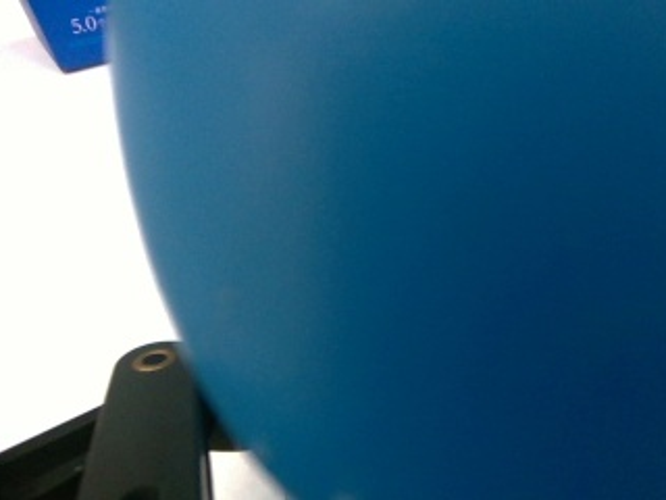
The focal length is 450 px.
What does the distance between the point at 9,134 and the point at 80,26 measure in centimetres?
10.4

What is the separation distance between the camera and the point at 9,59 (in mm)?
383

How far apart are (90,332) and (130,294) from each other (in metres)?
0.022

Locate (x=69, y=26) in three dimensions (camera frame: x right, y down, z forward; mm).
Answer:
(-193, -165, 345)

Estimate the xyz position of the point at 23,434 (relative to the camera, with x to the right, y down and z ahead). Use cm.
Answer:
(-10.9, 6.5, 16.7)

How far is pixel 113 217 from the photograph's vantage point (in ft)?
0.807

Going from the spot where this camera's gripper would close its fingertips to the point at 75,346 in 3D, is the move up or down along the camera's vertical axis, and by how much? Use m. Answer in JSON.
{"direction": "down", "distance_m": 0.033}

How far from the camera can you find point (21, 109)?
32.7 centimetres

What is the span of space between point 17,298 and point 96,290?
0.111 ft

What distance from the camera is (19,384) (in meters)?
0.181

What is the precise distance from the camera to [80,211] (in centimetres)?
25.0

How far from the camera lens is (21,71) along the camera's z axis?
36.8 centimetres

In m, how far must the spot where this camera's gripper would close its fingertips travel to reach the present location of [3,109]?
0.342

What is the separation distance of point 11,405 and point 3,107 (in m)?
0.246

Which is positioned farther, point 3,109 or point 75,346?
point 3,109

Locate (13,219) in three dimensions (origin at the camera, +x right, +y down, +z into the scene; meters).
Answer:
(-0.166, -0.016, 0.247)

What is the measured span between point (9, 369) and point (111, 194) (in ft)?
0.351

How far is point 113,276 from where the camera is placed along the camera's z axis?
0.218 metres

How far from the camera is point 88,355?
0.189m

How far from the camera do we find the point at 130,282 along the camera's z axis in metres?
0.215

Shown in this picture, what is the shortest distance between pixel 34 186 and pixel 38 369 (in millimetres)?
128
